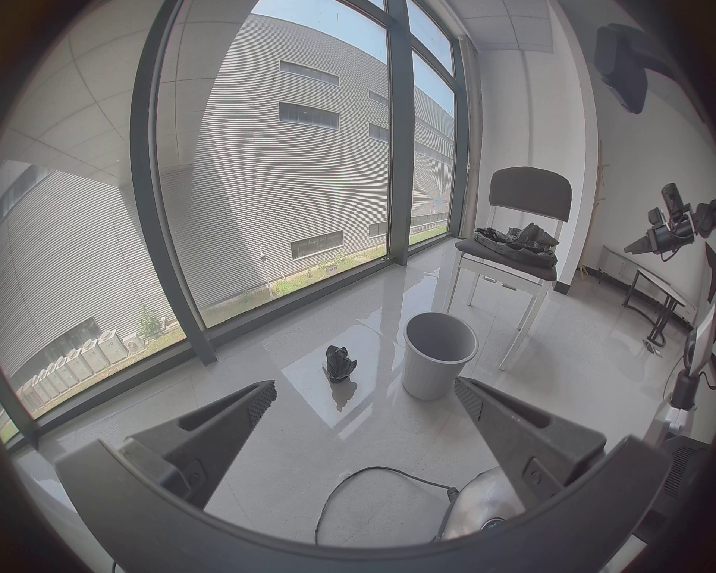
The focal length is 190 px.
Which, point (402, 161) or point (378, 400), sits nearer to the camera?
point (378, 400)

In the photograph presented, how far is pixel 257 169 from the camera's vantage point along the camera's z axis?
0.70 m

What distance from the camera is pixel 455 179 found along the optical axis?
2.07 metres

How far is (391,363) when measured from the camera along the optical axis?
27.75 inches

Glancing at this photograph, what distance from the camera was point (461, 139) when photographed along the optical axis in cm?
176.2

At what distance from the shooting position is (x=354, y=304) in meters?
1.05

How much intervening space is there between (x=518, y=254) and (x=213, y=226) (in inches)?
44.23

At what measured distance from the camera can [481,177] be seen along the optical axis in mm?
2003

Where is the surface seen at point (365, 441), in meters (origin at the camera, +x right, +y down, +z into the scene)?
(0.019, 0.431, 0.455)

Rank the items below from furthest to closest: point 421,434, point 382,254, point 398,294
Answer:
point 382,254 → point 398,294 → point 421,434

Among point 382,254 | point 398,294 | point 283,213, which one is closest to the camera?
point 283,213

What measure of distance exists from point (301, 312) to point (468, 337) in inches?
30.81

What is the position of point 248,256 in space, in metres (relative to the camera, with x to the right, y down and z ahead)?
(-0.515, -0.144, 0.827)

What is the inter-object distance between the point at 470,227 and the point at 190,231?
2.72 meters

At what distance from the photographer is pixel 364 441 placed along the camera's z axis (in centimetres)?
45.5

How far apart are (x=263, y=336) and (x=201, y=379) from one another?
332mm

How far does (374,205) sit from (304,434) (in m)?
1.31

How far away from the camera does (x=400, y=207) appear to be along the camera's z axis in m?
1.31

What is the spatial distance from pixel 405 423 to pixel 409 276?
3.262 feet

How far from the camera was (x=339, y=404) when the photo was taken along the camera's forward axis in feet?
1.83

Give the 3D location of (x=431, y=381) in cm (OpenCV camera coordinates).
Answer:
(21.0, 27.1, 50.6)

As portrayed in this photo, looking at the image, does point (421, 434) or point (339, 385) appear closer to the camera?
point (421, 434)

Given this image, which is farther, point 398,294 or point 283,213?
point 398,294
